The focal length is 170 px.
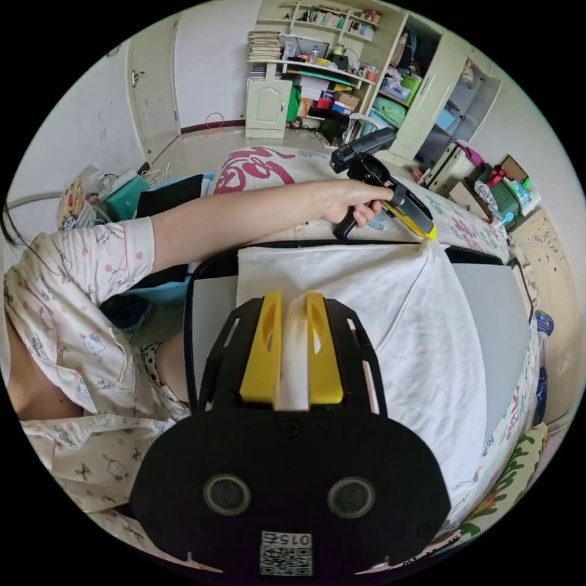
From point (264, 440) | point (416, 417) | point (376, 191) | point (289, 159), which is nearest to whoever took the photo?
point (264, 440)

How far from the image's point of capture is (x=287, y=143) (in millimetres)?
1720

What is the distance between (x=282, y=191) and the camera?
23.6 centimetres

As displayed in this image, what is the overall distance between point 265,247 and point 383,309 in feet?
0.68

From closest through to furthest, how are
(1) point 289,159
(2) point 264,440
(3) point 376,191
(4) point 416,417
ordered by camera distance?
(2) point 264,440, (4) point 416,417, (3) point 376,191, (1) point 289,159

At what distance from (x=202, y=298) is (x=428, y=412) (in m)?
0.39

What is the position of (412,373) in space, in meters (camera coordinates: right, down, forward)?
(0.186, 0.120, 0.214)

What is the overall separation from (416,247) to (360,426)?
1.301ft

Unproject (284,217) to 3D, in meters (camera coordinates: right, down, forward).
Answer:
(-0.014, -0.124, 0.256)

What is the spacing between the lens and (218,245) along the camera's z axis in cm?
25.7

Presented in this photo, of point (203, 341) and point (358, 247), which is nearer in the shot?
point (203, 341)

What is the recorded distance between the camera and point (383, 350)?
0.723ft

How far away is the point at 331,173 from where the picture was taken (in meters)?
0.45

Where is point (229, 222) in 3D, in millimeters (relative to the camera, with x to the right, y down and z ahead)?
(-95, -111, 236)

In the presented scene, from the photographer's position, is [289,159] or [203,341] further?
[289,159]

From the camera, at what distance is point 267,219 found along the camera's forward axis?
250 millimetres

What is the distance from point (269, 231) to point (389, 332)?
0.24 m

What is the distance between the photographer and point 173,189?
0.51 meters

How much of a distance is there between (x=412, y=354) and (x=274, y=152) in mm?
634

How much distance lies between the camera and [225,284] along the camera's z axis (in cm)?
23.0

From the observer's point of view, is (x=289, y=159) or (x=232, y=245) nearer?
(x=232, y=245)

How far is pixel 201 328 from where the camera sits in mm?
208

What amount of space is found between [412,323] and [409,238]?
0.23 meters
